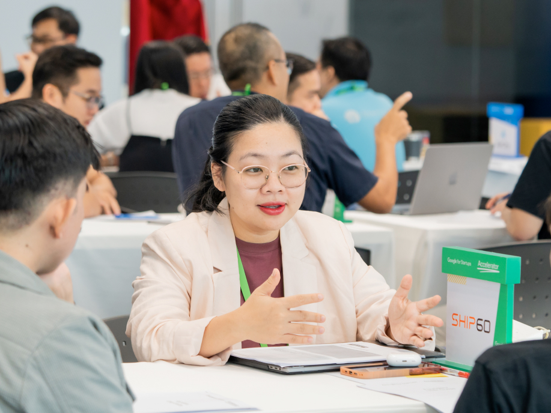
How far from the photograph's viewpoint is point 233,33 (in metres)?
6.07

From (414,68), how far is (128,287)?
408 inches

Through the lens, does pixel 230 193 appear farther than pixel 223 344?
Yes

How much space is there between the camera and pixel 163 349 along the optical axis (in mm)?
3158

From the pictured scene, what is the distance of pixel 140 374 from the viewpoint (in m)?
2.93

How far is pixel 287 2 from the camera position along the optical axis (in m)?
15.0

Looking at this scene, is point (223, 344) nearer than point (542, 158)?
Yes

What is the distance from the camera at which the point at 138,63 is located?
8.76 m

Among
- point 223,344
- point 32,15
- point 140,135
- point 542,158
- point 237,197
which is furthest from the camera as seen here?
point 32,15

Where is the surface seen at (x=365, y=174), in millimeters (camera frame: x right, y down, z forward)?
(367, -131, 5772)

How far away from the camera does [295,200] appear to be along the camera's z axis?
3.69m

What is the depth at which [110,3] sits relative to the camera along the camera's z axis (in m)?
14.0

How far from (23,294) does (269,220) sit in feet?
5.51

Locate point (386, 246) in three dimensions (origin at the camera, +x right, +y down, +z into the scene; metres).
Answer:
(0.47, 0.17, 6.03)

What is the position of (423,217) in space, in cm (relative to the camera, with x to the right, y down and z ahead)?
(73, 5, 704)

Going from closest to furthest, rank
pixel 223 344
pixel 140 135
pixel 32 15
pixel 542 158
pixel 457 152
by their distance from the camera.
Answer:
pixel 223 344
pixel 542 158
pixel 457 152
pixel 140 135
pixel 32 15

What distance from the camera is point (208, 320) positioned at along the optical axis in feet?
10.4

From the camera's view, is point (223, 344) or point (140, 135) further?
point (140, 135)

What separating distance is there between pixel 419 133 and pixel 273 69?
9041 mm

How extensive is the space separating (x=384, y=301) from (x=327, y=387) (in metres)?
1.01

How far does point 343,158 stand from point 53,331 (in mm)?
3863

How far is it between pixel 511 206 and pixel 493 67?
1005 centimetres

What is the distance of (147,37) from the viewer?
11.9m
